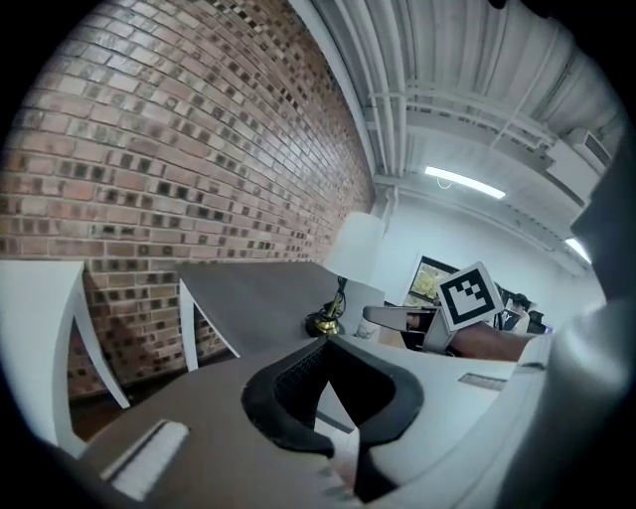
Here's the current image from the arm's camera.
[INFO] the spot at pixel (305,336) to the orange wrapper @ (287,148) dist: No orange wrapper in this image.
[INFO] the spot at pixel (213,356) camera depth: 0.77 metres.
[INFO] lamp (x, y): (357,247)
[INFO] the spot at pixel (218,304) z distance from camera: 0.39 metres.
